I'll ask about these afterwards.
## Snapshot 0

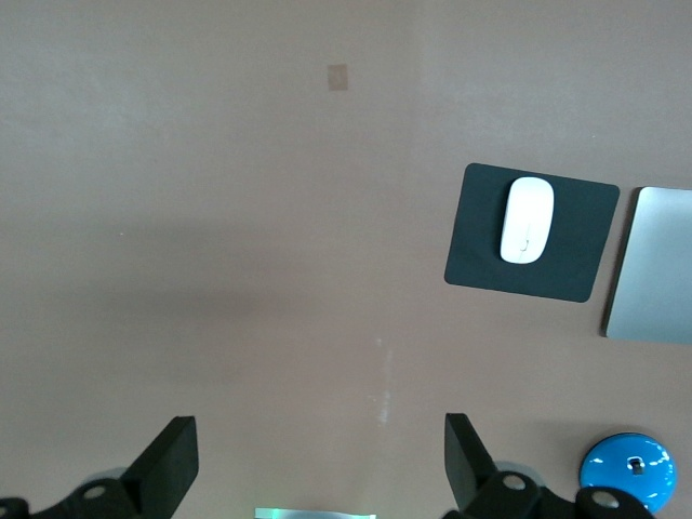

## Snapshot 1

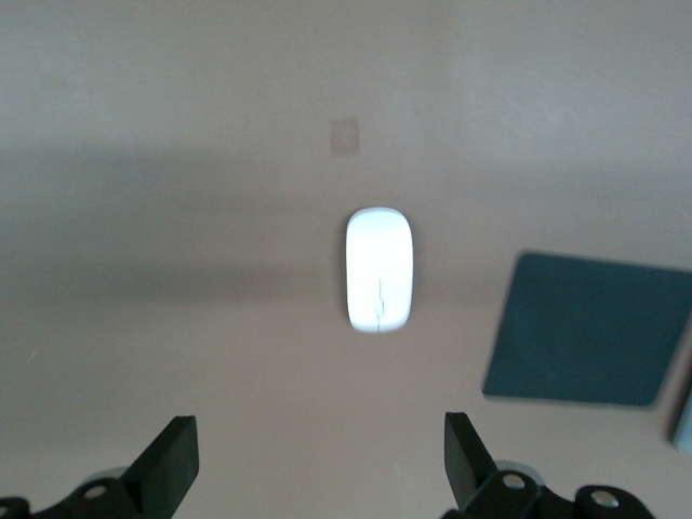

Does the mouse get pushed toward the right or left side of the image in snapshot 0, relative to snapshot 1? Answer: Right
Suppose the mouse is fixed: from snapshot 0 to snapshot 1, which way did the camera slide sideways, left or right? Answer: Right
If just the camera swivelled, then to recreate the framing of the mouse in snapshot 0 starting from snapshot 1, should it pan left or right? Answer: Left
